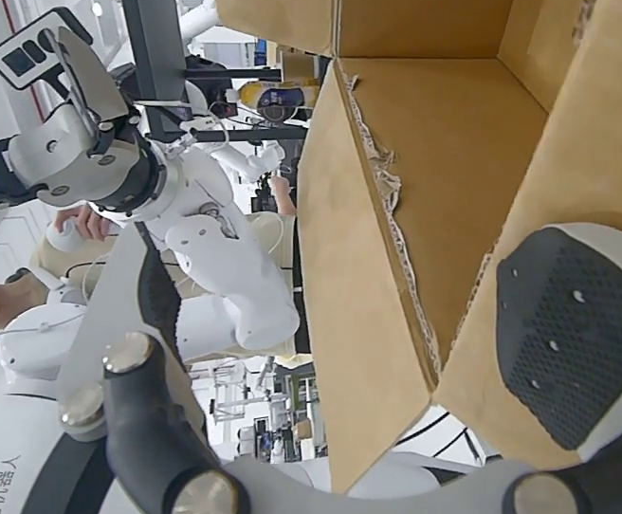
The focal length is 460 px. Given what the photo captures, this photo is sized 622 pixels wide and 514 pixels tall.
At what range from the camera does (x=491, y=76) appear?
1.174 ft

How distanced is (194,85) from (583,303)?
117.0 cm

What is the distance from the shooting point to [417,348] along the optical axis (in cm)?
19.8

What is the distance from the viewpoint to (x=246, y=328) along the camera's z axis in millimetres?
669

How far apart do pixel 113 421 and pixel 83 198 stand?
0.321 metres

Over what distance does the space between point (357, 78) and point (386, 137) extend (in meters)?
0.077

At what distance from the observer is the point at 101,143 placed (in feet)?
1.025

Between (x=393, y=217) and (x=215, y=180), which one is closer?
(x=393, y=217)

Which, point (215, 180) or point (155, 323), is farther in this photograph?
point (215, 180)

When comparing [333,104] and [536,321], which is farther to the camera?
[333,104]

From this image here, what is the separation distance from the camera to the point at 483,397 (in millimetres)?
143

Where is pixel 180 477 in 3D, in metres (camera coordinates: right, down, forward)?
(-0.017, 0.029, 0.070)

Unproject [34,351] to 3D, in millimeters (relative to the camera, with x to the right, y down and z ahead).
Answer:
(-311, 107, 602)

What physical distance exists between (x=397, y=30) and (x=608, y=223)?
323 millimetres

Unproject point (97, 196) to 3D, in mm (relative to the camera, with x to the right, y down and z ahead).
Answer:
(-159, -42, 371)

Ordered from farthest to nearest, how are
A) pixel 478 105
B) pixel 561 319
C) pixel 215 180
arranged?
pixel 215 180 → pixel 478 105 → pixel 561 319

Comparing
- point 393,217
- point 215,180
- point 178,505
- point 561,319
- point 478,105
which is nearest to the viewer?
point 178,505

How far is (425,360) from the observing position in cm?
19.4

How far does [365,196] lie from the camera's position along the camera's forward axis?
268mm

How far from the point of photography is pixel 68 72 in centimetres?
28.6

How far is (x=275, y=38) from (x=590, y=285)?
1.233ft

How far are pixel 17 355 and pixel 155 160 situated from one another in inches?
13.42

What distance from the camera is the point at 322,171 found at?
0.359m
